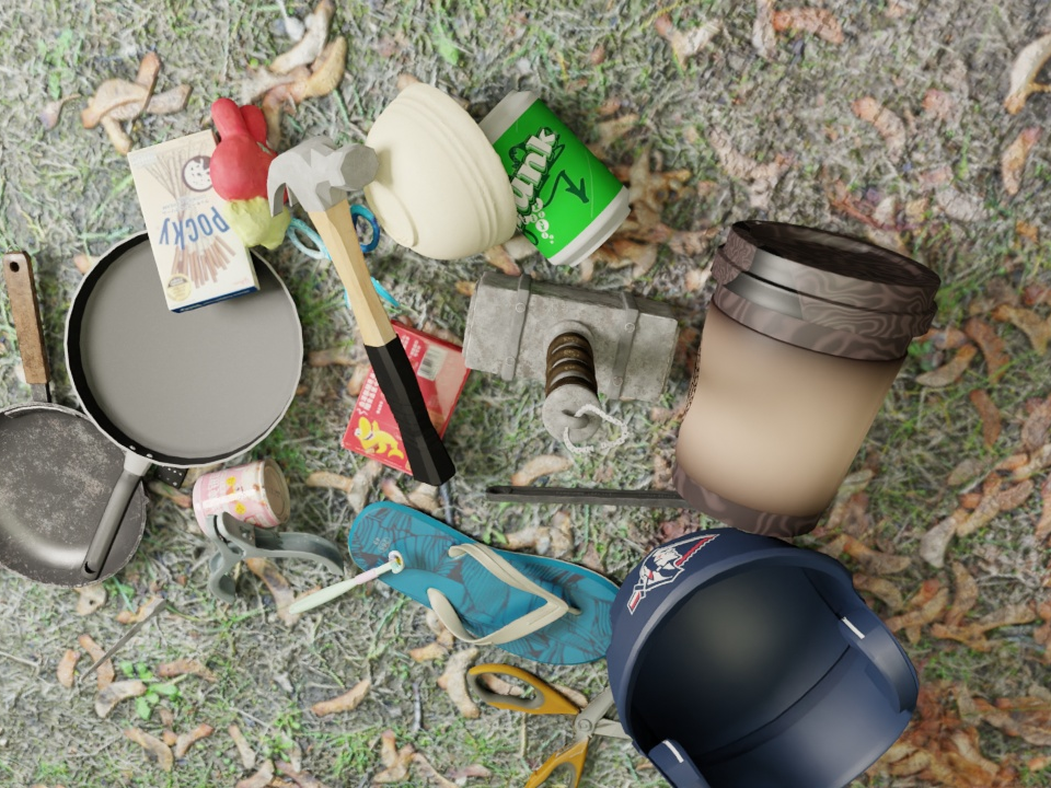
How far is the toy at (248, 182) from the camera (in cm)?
88.1
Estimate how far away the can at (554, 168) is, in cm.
84.6
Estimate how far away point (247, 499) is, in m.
0.95
